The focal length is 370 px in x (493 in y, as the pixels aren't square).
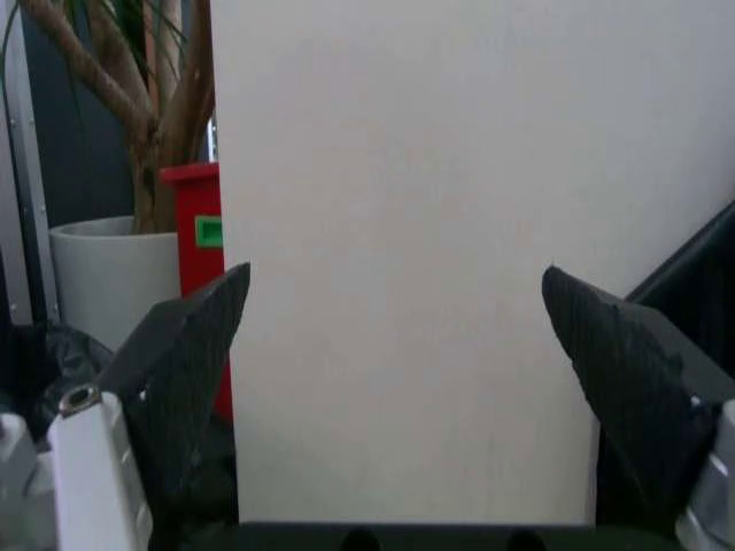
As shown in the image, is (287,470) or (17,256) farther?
(17,256)

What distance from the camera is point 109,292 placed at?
0.66 meters

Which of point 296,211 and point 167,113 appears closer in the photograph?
point 296,211

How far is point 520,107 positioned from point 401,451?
0.33 metres

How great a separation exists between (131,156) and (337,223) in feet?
1.97

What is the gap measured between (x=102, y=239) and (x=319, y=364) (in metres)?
0.47

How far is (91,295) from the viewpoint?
0.67m

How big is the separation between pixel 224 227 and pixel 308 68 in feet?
0.58

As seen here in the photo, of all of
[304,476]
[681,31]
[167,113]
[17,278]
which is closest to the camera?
[681,31]

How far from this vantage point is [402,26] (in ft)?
1.32

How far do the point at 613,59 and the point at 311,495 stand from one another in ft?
1.68

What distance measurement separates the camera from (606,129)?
0.38 metres

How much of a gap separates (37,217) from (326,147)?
2.408 ft

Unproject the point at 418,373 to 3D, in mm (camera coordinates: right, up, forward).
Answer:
(64, -86, 445)

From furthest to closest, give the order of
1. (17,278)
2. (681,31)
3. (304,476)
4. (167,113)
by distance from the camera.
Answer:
(167,113)
(17,278)
(304,476)
(681,31)

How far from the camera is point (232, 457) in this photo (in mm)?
490

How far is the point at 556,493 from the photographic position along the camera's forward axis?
43.6 centimetres

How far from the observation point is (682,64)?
36.7 centimetres

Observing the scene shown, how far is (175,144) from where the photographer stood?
75.2cm

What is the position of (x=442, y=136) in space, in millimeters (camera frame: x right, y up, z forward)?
(86, 118, 409)

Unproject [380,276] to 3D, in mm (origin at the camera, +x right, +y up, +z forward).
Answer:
(19, 2, 439)

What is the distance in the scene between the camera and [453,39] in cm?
39.6
